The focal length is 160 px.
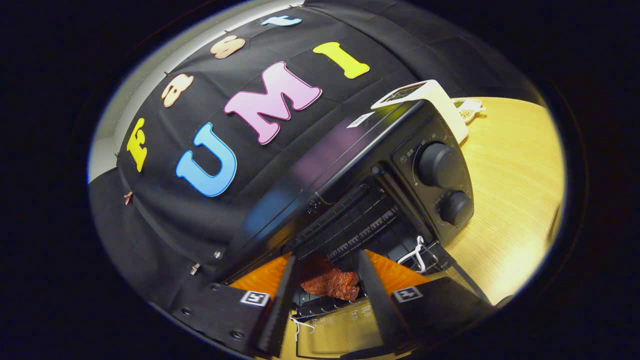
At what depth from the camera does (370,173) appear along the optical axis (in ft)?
0.336

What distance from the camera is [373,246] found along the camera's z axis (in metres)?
0.243

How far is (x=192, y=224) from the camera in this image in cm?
64.6

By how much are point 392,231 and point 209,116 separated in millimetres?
852

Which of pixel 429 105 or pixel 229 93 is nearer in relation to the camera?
pixel 429 105

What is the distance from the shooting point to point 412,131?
9.5 centimetres

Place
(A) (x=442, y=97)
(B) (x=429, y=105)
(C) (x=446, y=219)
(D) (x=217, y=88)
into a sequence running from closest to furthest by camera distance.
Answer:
(B) (x=429, y=105)
(C) (x=446, y=219)
(A) (x=442, y=97)
(D) (x=217, y=88)

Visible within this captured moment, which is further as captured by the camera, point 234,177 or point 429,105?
point 234,177

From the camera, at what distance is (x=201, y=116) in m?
0.541

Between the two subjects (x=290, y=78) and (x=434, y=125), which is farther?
(x=290, y=78)

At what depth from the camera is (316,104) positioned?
608mm

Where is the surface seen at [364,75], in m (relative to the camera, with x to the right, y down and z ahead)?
(0.185, -0.604, 0.584)

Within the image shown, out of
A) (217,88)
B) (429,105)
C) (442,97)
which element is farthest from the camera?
(217,88)

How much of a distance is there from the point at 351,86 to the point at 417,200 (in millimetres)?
712

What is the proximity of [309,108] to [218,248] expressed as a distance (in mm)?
924

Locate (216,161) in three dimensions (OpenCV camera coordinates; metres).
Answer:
(-0.495, -0.133, 0.620)

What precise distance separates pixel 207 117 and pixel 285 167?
1.603 feet

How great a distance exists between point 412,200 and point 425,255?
0.098 metres

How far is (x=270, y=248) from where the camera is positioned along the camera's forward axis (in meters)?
0.121

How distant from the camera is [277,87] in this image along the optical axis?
56.1cm

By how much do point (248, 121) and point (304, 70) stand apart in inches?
14.34

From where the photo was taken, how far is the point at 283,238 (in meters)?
0.116

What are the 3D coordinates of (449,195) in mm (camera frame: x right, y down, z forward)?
(117, 9, 121)
